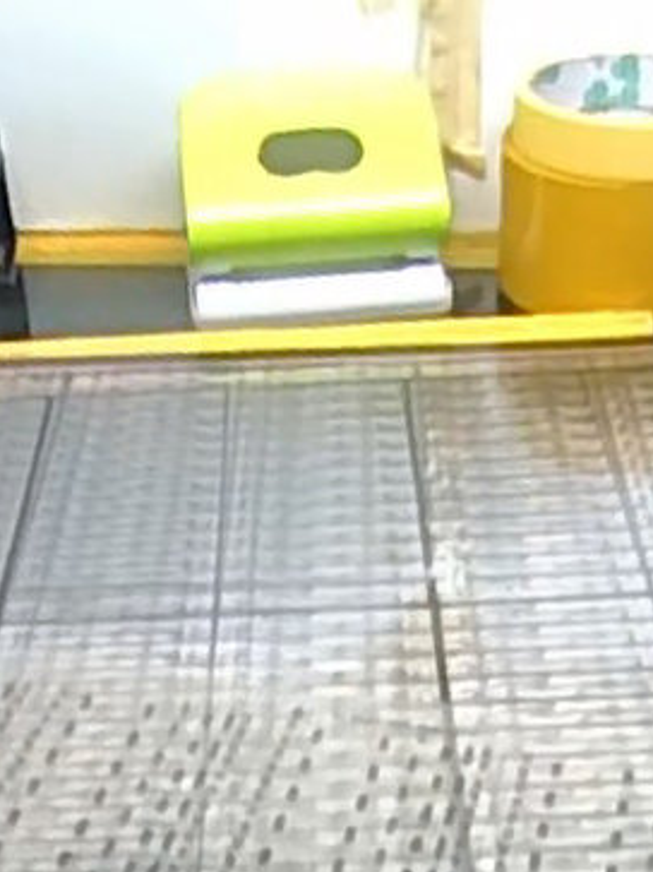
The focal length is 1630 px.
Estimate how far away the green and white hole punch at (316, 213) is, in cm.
61.7
